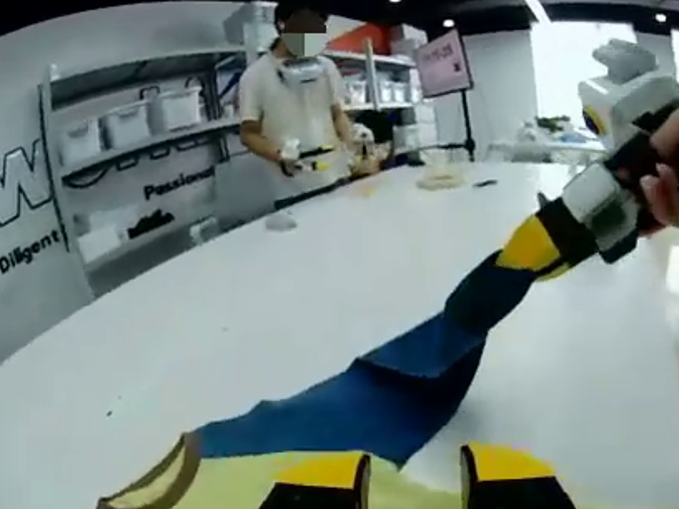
Operator: Camera-to-garment at pixel (400, 393) range?
[a] 0.31 meters
[b] 0.64 meters
Robot: a
Operator: Measure the table at pixel (283, 293) to the garment at pixel (400, 393), straight line.
[a] 0.33 meters
[b] 0.70 meters
Robot: a
Operator: Camera distance of the table at pixel (283, 293)?
[a] 0.27 meters
[b] 0.60 meters
[c] 0.41 meters
Robot: b
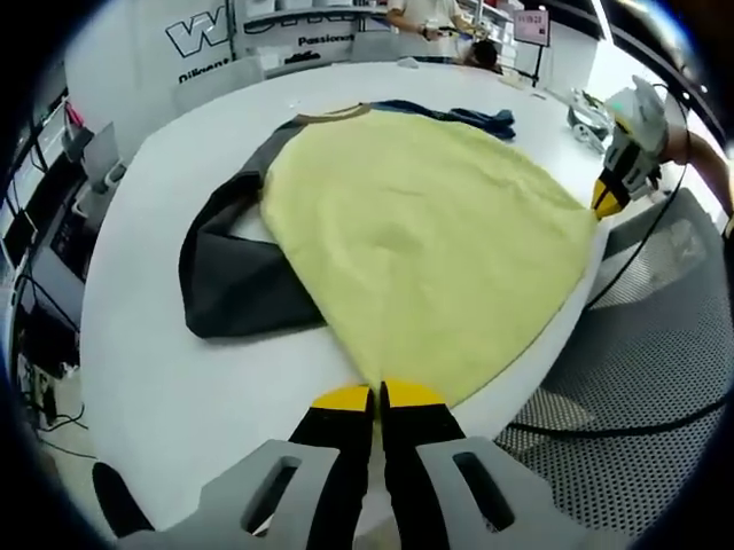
Operator: Camera-to-surface at (528, 165) range?
[a] 0.25 meters
[b] 0.17 meters
Robot: a
Operator: Measure the surface at (466, 262) to the dark grey sleeve at pixel (241, 287), straight line.
[a] 0.32 meters
[b] 0.66 meters
[c] 0.16 meters
[d] 1.36 meters
Robot: c
Operator: Camera distance of the dark grey sleeve at pixel (241, 287)?
[a] 0.95 meters
[b] 0.14 meters
[c] 0.27 meters
[d] 0.50 meters
Robot: b
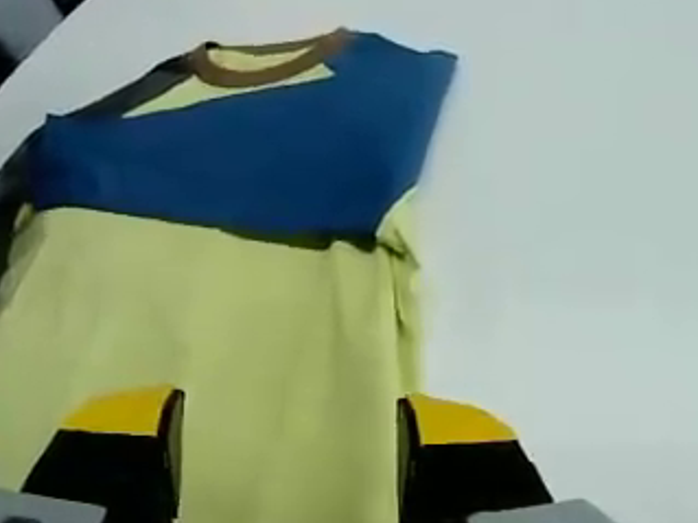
Operator: Camera-to-garment at pixel (189, 296) range?
[a] 0.10 meters
[b] 0.23 meters
[c] 0.15 meters
[d] 0.07 meters
Robot: b
Operator: Measure the surface at (349, 73) to the garment at pixel (189, 296), straight line.
[a] 0.35 meters
[b] 0.05 meters
[c] 0.10 meters
[d] 0.19 meters
Robot: d
Operator: Camera distance of the surface at (165, 265)?
[a] 0.25 meters
[b] 0.17 meters
Robot: a
